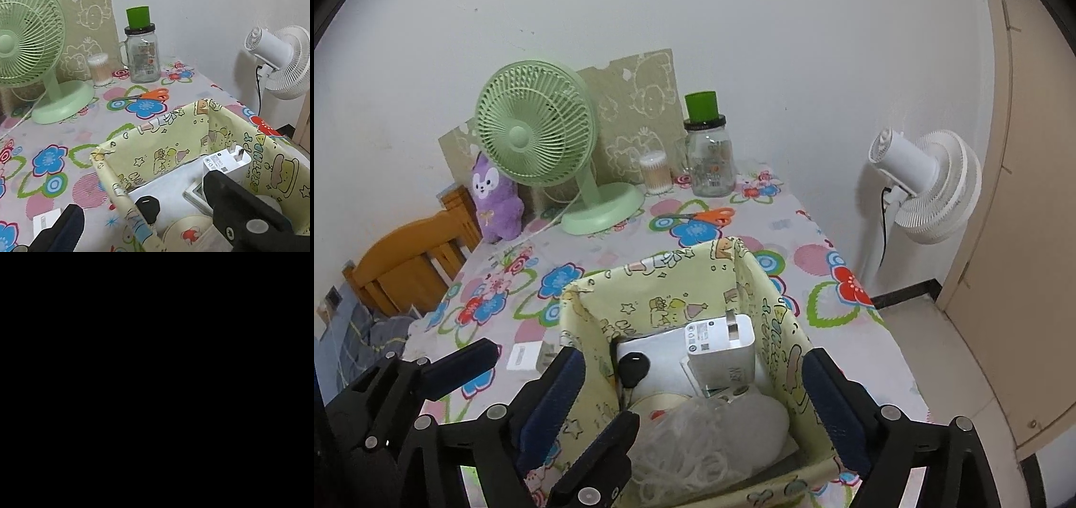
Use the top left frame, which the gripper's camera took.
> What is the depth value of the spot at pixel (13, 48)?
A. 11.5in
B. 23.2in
A
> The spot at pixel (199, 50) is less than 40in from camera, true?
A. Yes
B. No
A
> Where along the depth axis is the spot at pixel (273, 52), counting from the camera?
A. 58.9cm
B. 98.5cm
A
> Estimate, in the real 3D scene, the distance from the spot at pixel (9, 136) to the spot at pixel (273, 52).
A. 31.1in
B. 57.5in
A
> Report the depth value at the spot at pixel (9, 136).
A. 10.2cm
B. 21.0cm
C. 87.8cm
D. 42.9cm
D
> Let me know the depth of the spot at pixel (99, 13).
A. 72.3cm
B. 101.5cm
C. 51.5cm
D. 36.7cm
C
